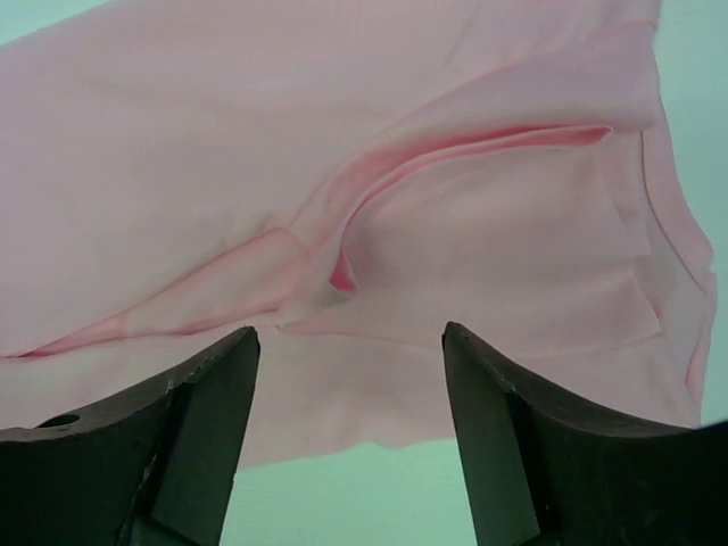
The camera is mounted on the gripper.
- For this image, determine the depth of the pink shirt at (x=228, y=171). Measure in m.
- 0.206 m
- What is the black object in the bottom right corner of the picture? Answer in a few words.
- A gripper finger
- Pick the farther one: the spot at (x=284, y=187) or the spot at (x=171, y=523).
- the spot at (x=284, y=187)
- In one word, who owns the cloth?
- Unknown
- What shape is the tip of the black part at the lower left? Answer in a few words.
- Tapered, with a narrow blunt end
